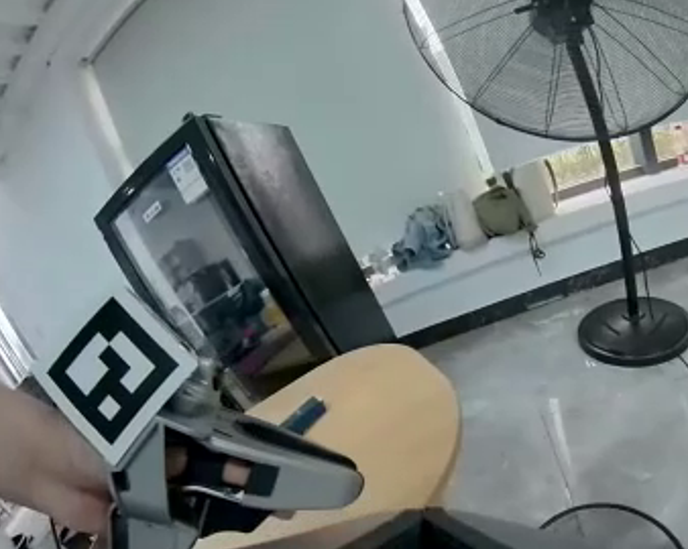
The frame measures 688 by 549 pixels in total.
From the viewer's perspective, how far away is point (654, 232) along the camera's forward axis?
39.19 inches

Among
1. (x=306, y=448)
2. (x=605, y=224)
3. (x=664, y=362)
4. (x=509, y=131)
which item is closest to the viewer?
(x=306, y=448)

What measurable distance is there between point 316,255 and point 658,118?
3.034ft

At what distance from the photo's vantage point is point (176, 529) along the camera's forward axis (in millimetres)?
131

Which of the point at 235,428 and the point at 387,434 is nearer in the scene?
the point at 235,428

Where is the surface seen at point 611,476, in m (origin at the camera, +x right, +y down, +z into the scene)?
(0.589, 0.425, 0.420)

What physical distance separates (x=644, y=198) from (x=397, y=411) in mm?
1443

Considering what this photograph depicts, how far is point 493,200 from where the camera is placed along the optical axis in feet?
3.94

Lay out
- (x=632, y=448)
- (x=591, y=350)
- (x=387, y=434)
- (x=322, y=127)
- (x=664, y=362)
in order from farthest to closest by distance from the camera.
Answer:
1. (x=322, y=127)
2. (x=591, y=350)
3. (x=664, y=362)
4. (x=632, y=448)
5. (x=387, y=434)

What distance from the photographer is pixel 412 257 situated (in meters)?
1.35

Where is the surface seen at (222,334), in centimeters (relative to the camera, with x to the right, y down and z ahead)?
(-31.6, 14.2, 79.8)

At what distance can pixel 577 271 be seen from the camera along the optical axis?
3.797 feet

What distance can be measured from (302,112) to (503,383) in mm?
1514

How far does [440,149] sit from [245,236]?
1111 mm

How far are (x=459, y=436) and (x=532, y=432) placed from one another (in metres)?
0.60

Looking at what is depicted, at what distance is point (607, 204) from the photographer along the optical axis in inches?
41.24

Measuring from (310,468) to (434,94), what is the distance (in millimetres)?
1590

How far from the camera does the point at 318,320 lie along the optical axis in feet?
2.42

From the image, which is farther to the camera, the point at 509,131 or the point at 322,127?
the point at 322,127

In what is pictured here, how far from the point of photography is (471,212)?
1238 millimetres

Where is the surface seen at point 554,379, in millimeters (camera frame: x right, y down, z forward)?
(677, 313, 808)

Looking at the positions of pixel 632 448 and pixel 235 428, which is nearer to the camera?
pixel 235 428

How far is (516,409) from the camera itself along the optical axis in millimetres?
784
